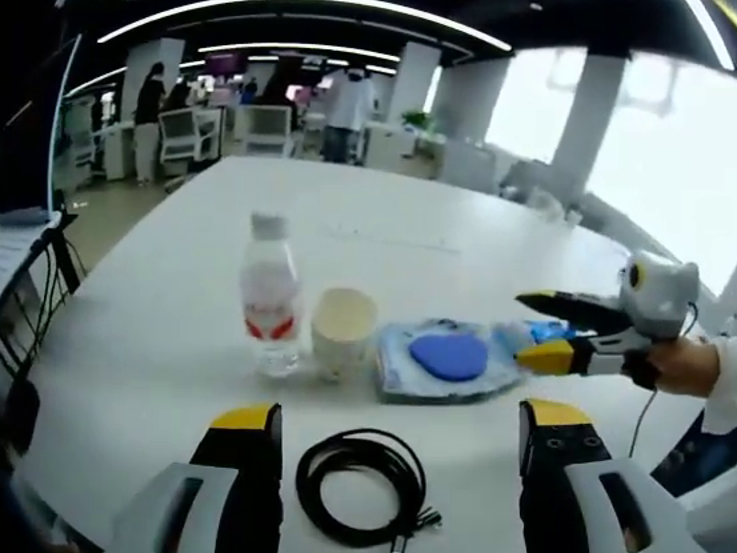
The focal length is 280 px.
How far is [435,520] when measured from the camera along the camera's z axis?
0.169 m

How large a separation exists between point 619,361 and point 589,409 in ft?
0.709

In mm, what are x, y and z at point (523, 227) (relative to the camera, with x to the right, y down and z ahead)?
(545, -181, 890)

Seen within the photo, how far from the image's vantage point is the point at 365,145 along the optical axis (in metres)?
2.850

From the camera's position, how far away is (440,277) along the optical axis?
0.501m

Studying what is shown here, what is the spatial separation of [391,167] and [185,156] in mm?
2194

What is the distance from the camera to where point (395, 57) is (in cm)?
450.3

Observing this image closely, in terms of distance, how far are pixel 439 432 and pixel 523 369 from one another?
156 mm

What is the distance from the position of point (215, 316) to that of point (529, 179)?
8.215 feet

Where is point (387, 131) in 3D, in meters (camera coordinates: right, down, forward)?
(0.176, -1.569, 2.771)

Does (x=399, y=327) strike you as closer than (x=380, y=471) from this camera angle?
No

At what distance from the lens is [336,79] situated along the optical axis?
7.108 ft

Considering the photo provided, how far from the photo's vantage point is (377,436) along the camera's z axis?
24.4 centimetres

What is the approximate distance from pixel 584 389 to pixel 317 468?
397 mm

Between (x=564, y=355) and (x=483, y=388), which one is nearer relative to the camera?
(x=564, y=355)

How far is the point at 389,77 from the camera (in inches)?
183.16

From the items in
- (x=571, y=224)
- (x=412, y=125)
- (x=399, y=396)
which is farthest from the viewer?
(x=412, y=125)

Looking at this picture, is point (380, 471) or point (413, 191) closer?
point (380, 471)

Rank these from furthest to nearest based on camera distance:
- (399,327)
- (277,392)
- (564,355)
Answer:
(399,327)
(277,392)
(564,355)

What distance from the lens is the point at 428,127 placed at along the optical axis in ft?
10.138

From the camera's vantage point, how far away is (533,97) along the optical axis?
2.716 metres

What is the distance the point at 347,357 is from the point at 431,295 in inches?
9.20

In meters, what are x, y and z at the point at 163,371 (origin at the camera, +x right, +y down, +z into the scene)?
(-0.234, 0.102, 0.244)
